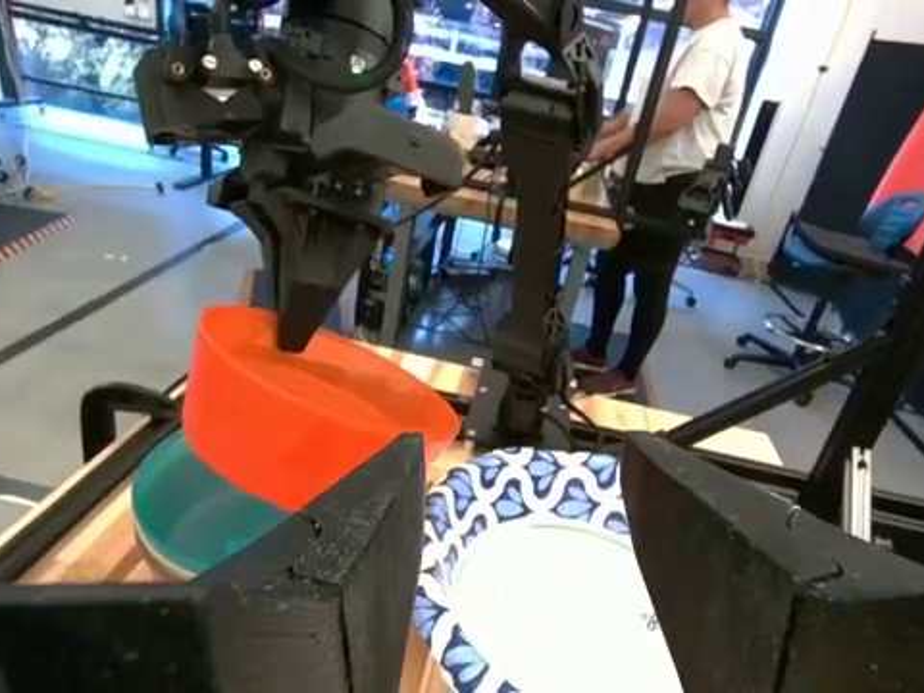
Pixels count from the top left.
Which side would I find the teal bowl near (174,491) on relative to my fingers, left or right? That's left.
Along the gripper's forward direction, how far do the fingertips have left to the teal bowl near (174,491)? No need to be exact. 16 centimeters ahead.
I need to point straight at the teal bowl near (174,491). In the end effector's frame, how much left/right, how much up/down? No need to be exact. You'd move 15 centimeters left and 11 centimeters down.
